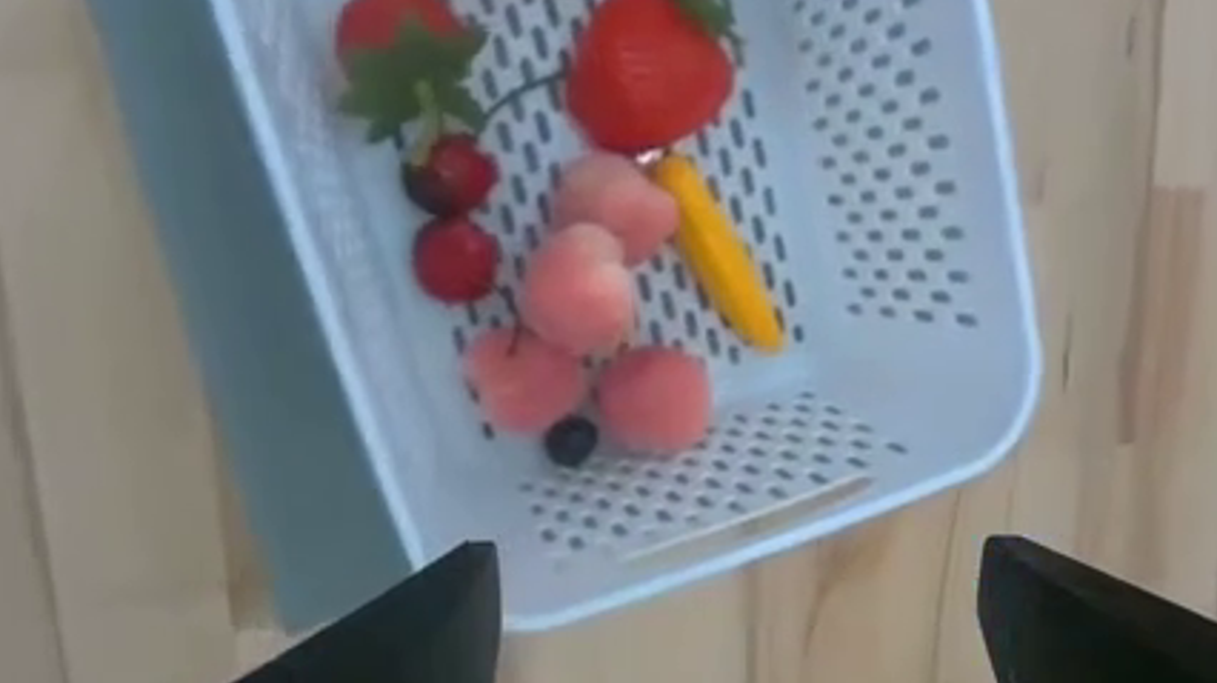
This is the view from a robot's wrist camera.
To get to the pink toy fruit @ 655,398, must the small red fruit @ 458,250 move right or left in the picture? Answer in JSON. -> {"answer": "right"}
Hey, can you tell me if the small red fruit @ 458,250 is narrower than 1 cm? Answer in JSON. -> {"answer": false}
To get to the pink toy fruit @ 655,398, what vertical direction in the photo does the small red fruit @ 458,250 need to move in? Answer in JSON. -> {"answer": "down"}
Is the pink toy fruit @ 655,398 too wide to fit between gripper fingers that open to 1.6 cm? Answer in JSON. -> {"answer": true}
